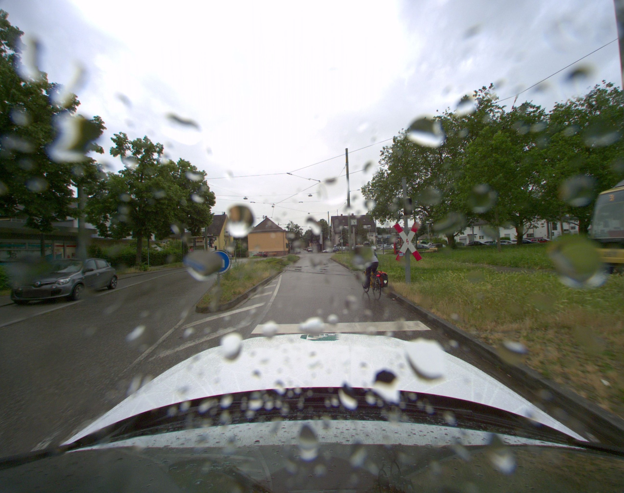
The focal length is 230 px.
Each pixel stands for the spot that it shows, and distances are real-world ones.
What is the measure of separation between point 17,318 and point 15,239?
16.6 m

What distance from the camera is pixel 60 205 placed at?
1330cm

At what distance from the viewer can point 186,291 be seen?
20.4 feet

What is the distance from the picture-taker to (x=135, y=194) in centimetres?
1854

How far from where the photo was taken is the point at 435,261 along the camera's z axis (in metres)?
12.9

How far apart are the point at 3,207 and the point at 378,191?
1725 cm

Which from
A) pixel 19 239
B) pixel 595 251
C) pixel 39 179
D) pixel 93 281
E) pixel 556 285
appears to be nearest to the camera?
pixel 556 285

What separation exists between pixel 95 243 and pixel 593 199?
3894cm

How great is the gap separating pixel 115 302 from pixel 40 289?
2.65 m

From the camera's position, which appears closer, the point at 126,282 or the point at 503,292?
the point at 503,292

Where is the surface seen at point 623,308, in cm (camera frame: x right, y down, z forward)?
(529, 108, 402)

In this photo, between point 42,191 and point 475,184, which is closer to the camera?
point 42,191

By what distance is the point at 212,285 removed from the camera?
928 cm

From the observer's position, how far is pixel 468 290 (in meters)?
5.11

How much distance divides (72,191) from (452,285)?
1967 cm

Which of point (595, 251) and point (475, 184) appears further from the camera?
point (475, 184)

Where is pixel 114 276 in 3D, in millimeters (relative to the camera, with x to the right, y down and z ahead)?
(-9859, 1516, 11384)

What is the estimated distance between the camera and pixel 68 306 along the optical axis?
7.69 m

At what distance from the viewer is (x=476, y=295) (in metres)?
4.87

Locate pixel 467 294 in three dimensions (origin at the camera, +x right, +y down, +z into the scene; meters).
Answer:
(3.23, 1.05, 5.01)

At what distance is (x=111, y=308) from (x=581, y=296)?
37.3 ft

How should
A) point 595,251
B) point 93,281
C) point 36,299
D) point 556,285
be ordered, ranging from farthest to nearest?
point 93,281
point 36,299
point 595,251
point 556,285

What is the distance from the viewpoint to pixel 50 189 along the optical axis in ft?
43.1
